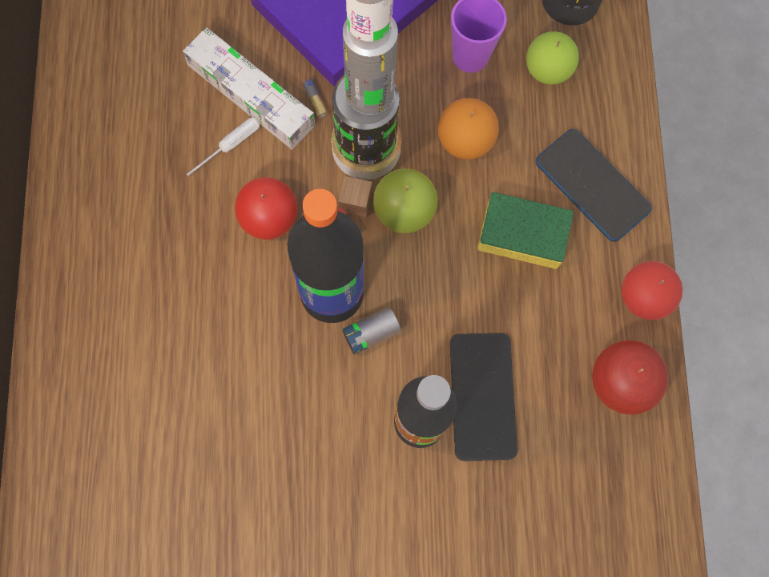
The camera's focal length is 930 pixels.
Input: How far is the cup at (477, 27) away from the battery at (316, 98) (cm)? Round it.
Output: Measured point to point, the cup at (477, 27) and the battery at (316, 98) are 22 cm apart.
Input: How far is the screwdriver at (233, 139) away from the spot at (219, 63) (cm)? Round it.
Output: Measured point to point, the screwdriver at (233, 139) and the spot at (219, 63) are 9 cm apart.
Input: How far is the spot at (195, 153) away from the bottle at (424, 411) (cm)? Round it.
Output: Measured point to point, the spot at (195, 153) and the bottle at (424, 411) are 48 cm apart.
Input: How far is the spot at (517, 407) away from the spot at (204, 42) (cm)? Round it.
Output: Measured point to point, the spot at (517, 407) and the spot at (204, 42) are 59 cm apart.
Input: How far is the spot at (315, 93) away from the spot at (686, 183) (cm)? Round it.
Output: Measured point to point, the spot at (315, 93) and the spot at (686, 183) are 94 cm apart.
